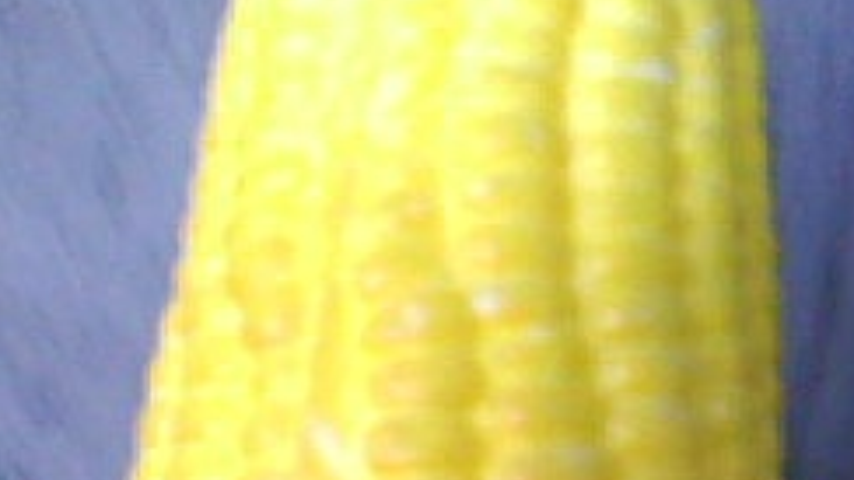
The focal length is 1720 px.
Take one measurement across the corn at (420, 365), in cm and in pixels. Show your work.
Physical size ≈ 4.1 cm
Endpoints: (157, 358), (776, 376)
Apparent size = √((776 - 157)² + (376 - 358)²) = 619 px
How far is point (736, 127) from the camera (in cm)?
11.8
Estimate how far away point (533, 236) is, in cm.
10.5
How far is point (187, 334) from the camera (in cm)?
11.4
